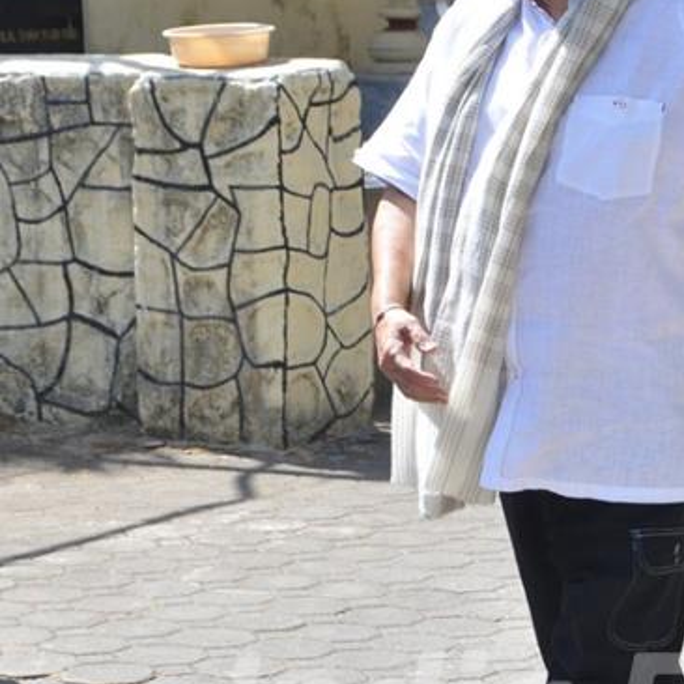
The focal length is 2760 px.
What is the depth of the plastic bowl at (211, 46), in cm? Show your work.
Endpoints: (163, 39), (273, 35)
True size: about 37.6 cm
Apparent size = sqrt((273 - 163)^2 + (39 - 35)^2) = 110 px
Distance = focal length * true size / apparent size = 2760 * 37.6 / 110 = 943.4 cm
